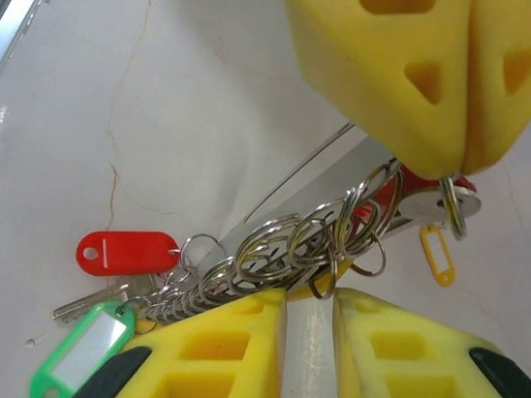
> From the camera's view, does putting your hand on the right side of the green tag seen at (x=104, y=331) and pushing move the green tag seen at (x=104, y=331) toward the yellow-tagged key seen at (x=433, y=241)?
no
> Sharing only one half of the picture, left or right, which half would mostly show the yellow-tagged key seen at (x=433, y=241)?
right
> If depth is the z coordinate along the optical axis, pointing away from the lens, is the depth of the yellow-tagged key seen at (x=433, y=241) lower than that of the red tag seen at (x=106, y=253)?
no
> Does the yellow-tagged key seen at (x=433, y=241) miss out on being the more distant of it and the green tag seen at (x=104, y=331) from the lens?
no
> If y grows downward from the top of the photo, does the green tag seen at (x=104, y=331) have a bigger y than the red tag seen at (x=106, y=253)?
yes
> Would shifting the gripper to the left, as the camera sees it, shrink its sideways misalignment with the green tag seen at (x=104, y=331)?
yes
